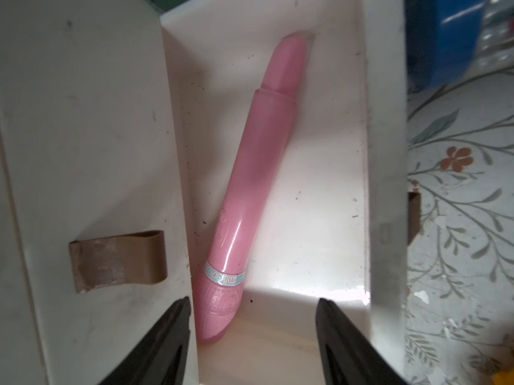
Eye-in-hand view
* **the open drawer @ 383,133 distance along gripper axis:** 1.1 in
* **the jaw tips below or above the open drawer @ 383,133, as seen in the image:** below
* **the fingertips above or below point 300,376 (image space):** above
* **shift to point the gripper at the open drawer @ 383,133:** 2.1 in to the right and 2.6 in up
